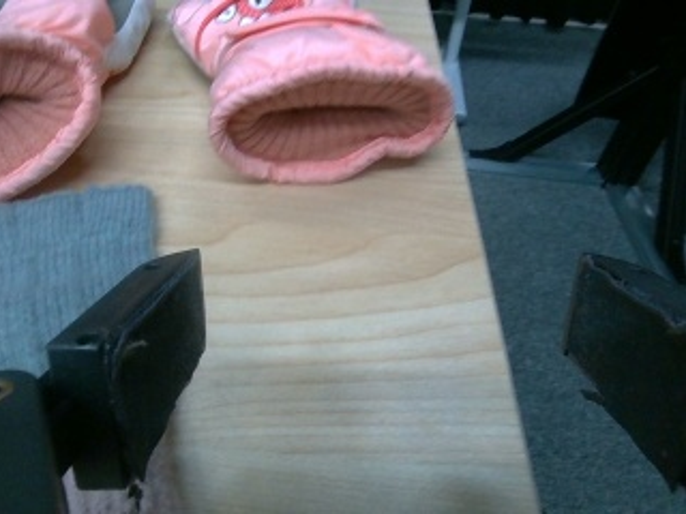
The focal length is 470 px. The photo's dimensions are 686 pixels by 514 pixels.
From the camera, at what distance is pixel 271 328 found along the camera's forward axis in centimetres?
14.8

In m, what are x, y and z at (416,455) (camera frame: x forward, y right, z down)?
(0.124, 0.020, 0.053)

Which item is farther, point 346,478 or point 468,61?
point 468,61

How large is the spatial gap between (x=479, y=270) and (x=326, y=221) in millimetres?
60

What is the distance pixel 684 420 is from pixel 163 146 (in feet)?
0.68

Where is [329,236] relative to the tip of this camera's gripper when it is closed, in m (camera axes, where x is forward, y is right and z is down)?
(0.065, -0.013, -0.014)

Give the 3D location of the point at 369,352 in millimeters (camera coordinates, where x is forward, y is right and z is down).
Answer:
(144, 8, 29)

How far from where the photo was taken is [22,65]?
16.1cm

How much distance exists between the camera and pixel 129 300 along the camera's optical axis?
0.07 m

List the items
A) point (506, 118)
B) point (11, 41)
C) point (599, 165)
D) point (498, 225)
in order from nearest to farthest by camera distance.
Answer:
1. point (11, 41)
2. point (498, 225)
3. point (599, 165)
4. point (506, 118)

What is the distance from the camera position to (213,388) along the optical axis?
0.13 meters

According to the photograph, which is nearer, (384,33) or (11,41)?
(11,41)

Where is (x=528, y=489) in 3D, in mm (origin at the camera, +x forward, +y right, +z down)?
(119, 47, 60)

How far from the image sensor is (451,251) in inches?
6.90

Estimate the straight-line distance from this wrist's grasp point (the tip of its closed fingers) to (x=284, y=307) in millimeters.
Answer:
50

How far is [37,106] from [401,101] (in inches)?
5.42

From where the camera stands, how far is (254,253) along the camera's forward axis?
0.17m

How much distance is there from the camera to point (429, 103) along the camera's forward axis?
188 millimetres

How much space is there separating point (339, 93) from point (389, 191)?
4.6cm

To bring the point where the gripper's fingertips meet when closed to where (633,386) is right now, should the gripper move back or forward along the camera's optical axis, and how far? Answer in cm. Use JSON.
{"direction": "back", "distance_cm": 3.6}

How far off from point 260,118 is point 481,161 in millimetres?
1152

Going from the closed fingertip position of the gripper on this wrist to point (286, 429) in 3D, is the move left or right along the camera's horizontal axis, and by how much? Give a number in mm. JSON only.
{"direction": "left", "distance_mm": 23}

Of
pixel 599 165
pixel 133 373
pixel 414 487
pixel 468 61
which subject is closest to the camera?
pixel 133 373

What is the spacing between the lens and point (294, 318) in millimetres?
151

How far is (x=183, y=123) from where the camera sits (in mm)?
224

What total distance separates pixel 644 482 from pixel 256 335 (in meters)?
0.81

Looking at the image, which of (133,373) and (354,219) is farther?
(354,219)
